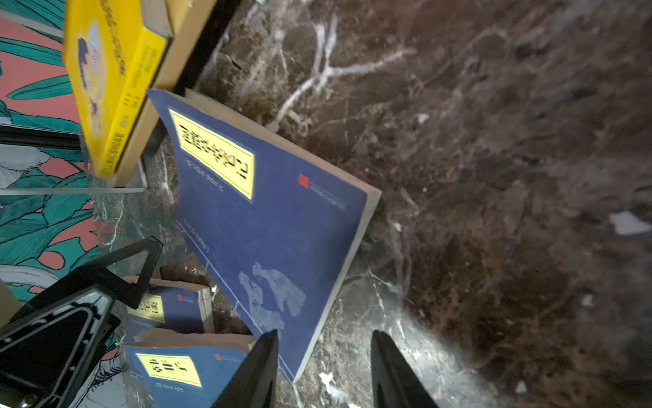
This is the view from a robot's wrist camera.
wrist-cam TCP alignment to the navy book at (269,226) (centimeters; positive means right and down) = (-3.2, -1.5)
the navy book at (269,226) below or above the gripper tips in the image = above
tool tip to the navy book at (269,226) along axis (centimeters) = 6.2
